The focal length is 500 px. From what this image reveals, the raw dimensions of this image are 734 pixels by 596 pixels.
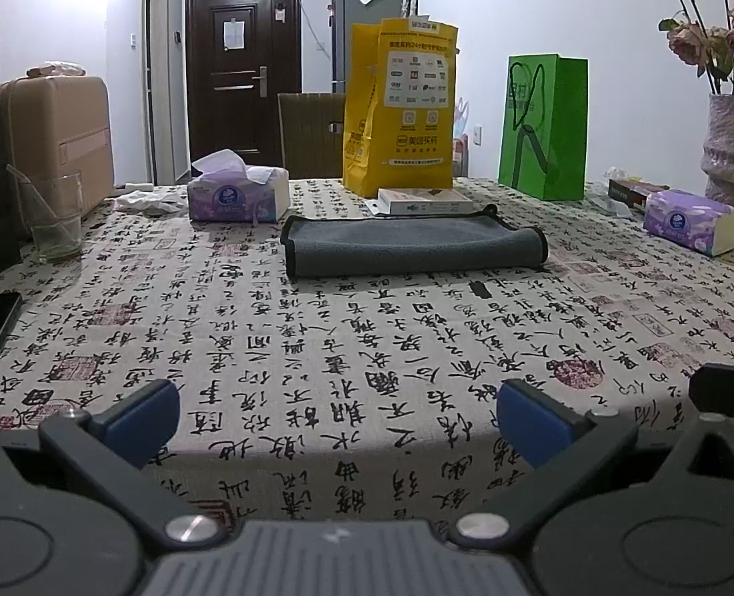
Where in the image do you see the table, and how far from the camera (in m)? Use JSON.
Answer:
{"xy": [276, 351], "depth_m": 0.372}

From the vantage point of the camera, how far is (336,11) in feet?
9.796

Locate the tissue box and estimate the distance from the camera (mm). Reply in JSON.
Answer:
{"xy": [239, 197], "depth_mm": 671}

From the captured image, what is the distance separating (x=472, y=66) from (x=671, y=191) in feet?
5.943

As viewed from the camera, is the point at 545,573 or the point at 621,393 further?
the point at 621,393

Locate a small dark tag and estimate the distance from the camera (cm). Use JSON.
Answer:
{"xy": [477, 289], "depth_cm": 48.9}

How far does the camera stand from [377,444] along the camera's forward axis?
0.278 meters

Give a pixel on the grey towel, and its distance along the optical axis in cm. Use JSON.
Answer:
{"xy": [413, 247], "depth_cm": 51.4}

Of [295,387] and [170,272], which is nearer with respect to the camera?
[295,387]

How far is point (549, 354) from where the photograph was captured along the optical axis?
371mm

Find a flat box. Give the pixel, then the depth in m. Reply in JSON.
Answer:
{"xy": [426, 202], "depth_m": 0.727}

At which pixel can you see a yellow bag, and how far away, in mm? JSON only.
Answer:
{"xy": [403, 107], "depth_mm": 768}

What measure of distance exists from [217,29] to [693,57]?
4.749 m

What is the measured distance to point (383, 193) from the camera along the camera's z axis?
77.1 cm

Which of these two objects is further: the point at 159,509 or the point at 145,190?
the point at 145,190

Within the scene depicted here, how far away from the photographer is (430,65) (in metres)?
0.747

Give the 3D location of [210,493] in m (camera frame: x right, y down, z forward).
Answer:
(-0.089, 0.115, 0.265)

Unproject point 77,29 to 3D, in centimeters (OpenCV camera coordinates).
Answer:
(-172.7, -158.8, 228.8)

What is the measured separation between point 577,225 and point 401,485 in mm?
563

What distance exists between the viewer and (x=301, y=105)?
1.455m

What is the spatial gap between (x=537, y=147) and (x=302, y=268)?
581 millimetres

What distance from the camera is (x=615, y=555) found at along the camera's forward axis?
52 mm

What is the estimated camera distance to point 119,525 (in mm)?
56
